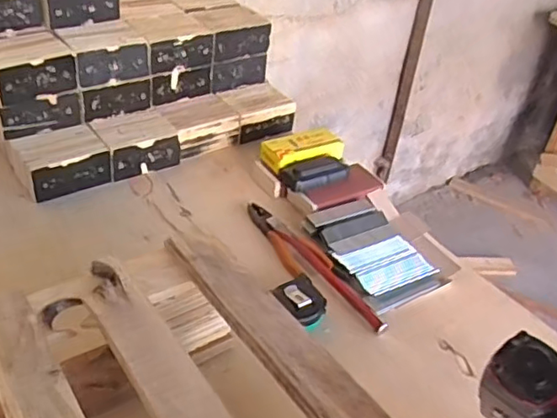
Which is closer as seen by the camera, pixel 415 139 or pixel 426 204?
pixel 415 139

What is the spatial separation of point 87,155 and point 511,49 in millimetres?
1384

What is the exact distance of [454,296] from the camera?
2.579ft

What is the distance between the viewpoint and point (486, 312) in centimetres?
76.9

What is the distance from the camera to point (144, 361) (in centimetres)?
48.5

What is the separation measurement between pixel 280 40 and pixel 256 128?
1.183ft

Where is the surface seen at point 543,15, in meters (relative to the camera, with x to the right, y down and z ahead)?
(0.775, -0.563, 1.727)

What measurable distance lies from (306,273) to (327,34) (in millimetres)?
765

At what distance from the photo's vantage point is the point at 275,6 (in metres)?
1.25

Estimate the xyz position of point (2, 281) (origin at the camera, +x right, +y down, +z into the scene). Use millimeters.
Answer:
(-337, 89, 725)

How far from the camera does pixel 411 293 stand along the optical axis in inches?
30.34

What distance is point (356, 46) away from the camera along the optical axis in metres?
1.45

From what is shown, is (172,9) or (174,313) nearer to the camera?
(174,313)

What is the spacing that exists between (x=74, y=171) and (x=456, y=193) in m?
1.45

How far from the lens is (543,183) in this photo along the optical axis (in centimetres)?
194.7

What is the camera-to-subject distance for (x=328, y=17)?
4.409 feet

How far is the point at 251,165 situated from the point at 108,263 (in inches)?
17.43

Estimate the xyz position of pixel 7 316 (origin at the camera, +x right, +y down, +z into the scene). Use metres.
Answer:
(-0.232, 0.092, 0.506)

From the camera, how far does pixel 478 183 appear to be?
2.07 metres

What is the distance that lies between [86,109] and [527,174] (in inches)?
63.40

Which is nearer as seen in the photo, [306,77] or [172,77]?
[172,77]

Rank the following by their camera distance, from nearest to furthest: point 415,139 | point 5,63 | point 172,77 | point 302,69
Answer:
point 5,63 → point 172,77 → point 302,69 → point 415,139

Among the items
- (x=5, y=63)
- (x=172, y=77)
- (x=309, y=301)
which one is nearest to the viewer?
(x=309, y=301)
